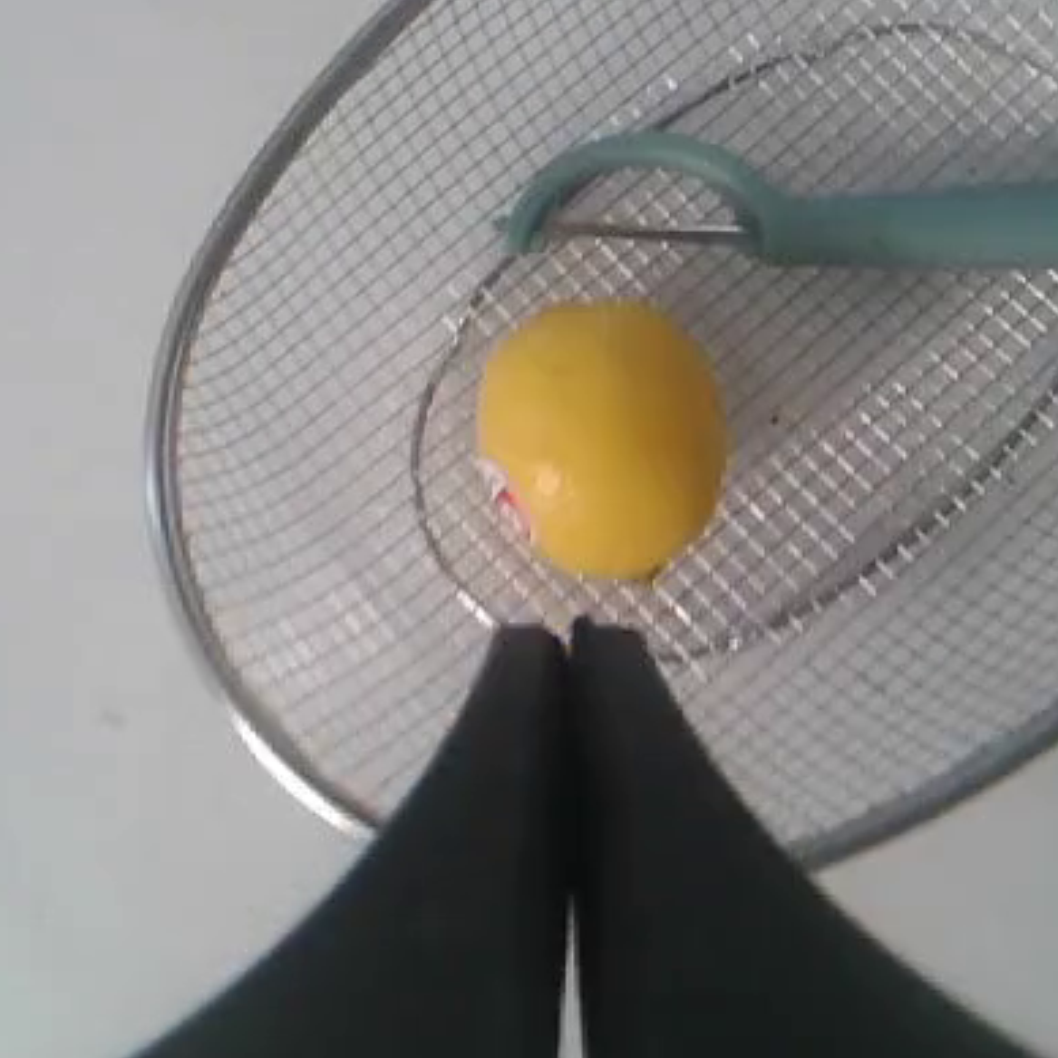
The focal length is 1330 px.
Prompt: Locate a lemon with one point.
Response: (599, 439)

